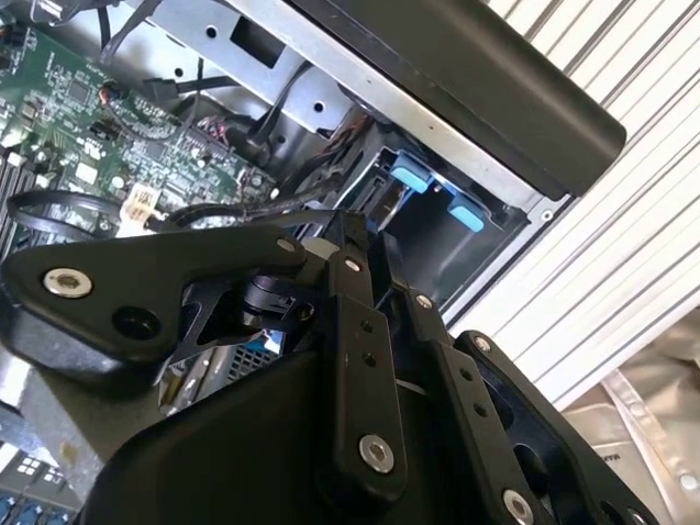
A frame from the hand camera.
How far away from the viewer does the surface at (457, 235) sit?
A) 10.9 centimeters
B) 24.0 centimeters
B
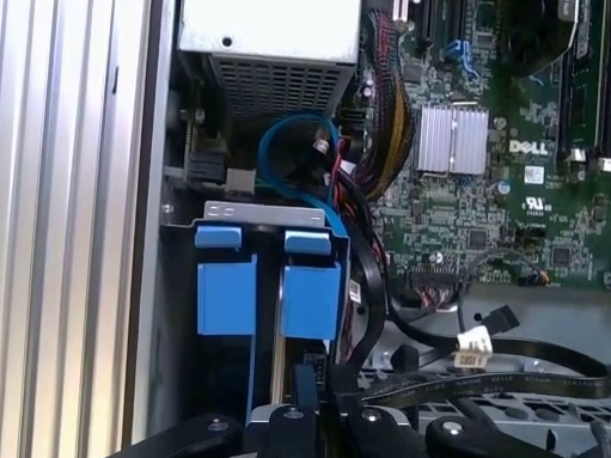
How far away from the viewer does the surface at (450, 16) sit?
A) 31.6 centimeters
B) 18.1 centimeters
A
